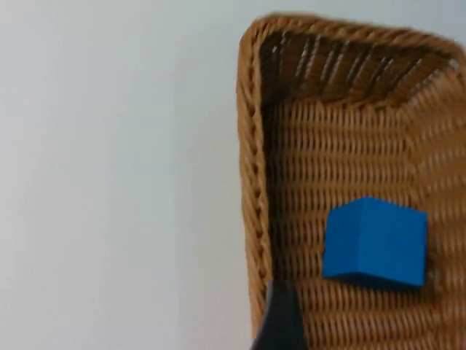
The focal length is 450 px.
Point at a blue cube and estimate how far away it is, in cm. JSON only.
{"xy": [375, 241], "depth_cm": 30.4}
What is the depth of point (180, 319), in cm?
32.0
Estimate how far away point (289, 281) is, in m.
0.34
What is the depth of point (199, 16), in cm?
37.7
